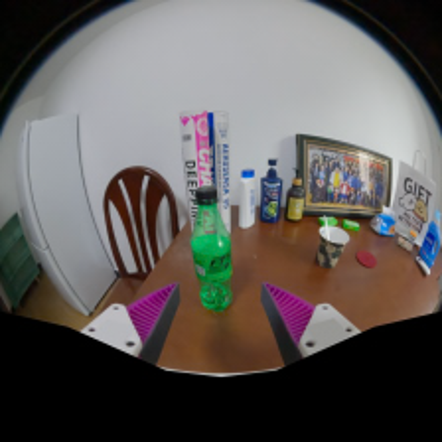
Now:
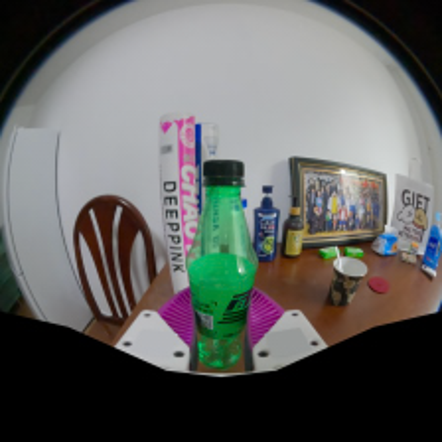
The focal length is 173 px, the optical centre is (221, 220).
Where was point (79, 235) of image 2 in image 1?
[109, 203]
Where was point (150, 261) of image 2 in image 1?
[174, 220]
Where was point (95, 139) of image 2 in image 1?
[118, 118]
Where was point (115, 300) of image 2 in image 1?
[141, 258]
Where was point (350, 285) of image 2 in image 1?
[331, 249]
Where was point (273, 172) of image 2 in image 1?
[281, 146]
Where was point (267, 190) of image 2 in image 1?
[272, 163]
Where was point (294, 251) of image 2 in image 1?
[295, 216]
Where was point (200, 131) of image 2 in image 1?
[212, 118]
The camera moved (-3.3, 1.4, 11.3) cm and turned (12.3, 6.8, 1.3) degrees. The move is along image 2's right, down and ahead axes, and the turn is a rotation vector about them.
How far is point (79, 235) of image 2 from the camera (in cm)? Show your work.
Same point in image 1: (109, 203)
Lens distortion: too large to triangulate
Estimated depth ≈ 56.3 cm
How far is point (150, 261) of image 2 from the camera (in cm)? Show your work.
Same point in image 1: (174, 220)
Lens distortion: too large to triangulate
Estimated depth ≈ 58.9 cm
